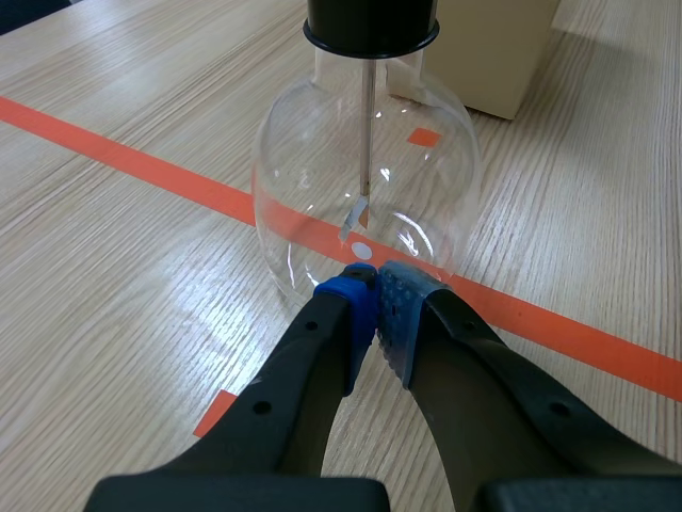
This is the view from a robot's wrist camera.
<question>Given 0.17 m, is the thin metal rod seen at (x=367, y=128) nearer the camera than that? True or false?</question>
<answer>True</answer>
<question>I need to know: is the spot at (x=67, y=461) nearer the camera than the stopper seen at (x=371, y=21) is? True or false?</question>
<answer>False</answer>
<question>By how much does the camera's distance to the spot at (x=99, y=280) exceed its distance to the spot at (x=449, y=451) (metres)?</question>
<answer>0.102 m</answer>
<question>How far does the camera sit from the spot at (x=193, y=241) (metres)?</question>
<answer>0.221 m</answer>
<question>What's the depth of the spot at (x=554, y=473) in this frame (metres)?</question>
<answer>0.066 m</answer>
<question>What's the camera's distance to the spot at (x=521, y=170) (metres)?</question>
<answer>0.262 m</answer>
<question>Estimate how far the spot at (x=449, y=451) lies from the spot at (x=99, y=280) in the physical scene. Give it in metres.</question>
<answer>0.183 m</answer>
